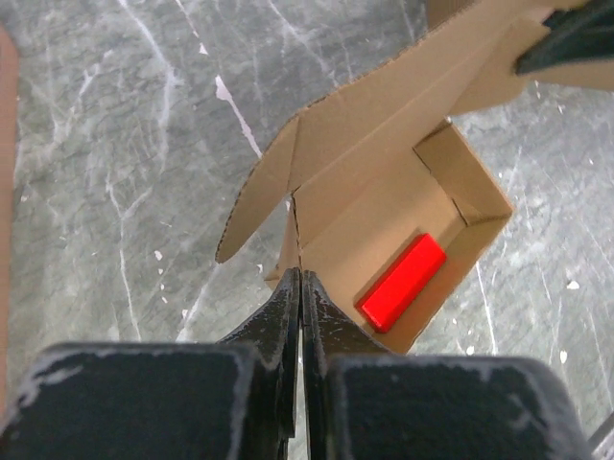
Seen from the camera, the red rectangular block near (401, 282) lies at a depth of 29.3 centimetres.
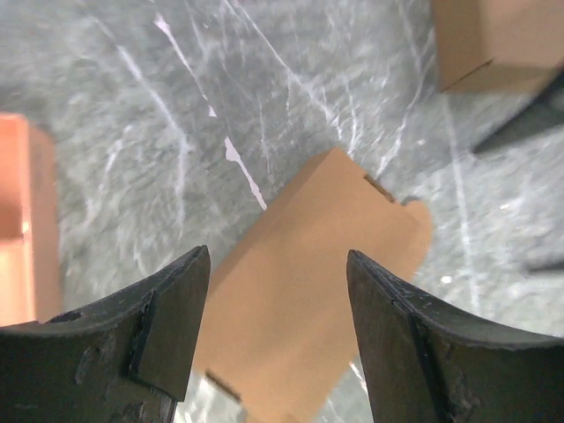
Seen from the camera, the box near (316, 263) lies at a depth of 24.2 centimetres.
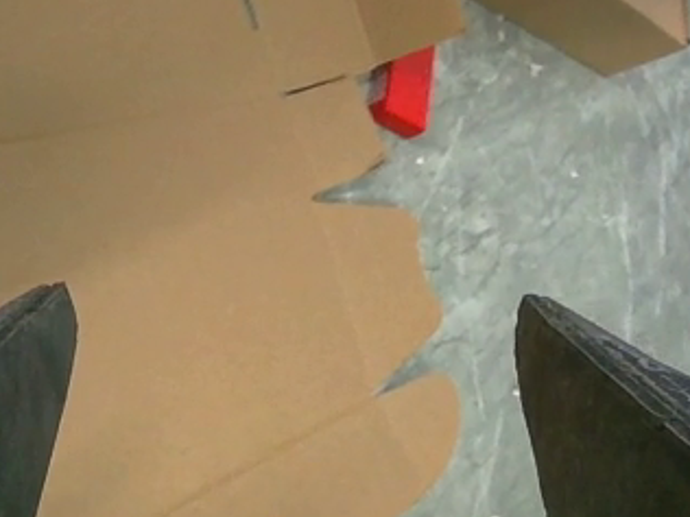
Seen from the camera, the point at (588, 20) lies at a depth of 50.5 centimetres.
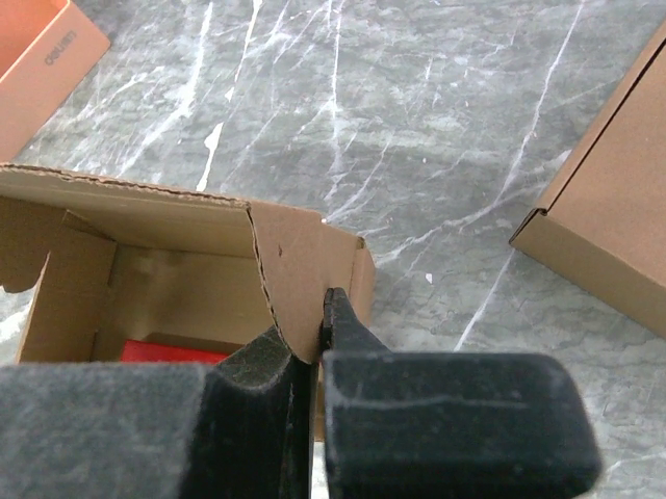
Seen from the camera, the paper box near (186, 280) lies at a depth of 26.1 centimetres.
